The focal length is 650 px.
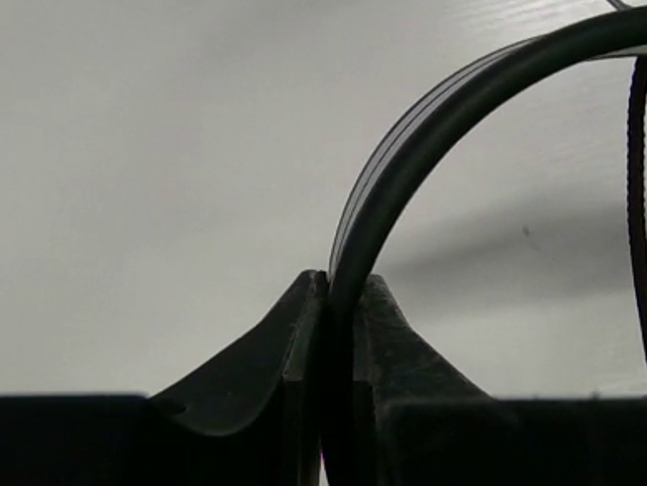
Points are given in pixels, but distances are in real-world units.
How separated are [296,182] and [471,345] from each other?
0.114 metres

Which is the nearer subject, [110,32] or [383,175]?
[383,175]

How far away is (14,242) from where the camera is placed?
358 mm

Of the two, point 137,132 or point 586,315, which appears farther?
point 137,132

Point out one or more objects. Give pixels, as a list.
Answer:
- thin black cable [641,223]

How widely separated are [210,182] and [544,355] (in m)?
0.181

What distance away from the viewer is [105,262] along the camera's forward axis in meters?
0.346

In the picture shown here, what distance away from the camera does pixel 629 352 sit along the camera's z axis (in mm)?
288

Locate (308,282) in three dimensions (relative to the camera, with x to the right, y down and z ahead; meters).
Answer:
(-0.003, 0.008, 0.137)

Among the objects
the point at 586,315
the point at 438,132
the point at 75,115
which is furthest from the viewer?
the point at 75,115

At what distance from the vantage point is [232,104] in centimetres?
32.1

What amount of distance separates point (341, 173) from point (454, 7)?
3.67 inches

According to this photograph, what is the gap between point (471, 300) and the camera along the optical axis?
0.303 meters

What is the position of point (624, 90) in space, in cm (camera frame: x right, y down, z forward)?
(13.4, -6.8, 27.7)

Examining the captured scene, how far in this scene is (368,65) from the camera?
0.303 metres

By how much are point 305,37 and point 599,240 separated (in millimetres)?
167

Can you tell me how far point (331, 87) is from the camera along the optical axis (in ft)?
1.013

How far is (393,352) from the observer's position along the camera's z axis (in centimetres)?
9.5
